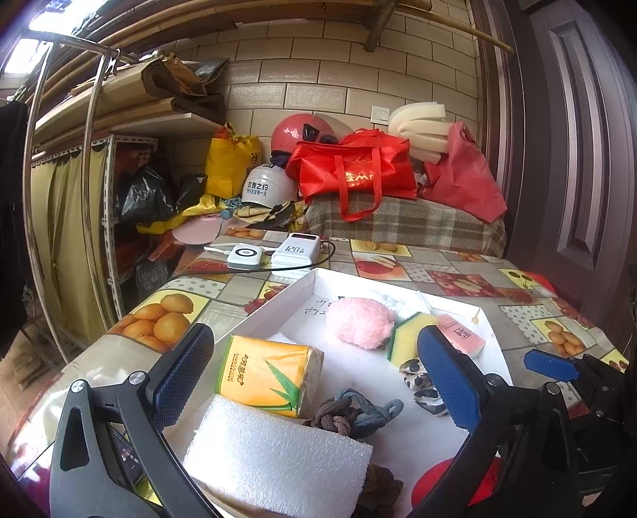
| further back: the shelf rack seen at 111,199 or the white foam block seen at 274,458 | the shelf rack |
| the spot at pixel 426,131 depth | 71.3 centimeters |
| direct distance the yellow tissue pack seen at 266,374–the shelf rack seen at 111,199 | 93.7 centimeters |
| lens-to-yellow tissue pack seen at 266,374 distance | 14.8 centimeters |
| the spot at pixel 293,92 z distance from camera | 91.7 centimeters |
